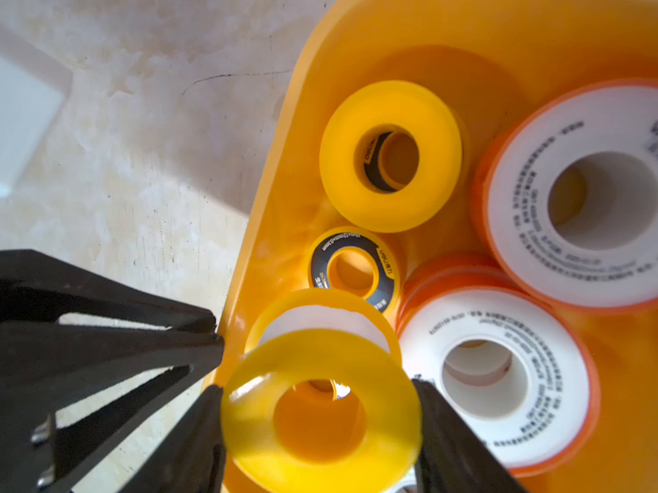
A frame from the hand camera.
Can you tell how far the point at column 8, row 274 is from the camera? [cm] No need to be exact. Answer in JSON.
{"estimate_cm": 10}
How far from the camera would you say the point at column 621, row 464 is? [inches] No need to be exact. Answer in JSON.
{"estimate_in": 5}
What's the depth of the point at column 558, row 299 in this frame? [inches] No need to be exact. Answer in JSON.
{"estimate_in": 4}
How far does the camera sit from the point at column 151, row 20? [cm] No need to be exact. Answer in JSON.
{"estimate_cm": 20}
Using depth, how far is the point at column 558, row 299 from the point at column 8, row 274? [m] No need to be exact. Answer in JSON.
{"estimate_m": 0.19}
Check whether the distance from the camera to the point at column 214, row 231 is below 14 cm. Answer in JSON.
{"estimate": false}
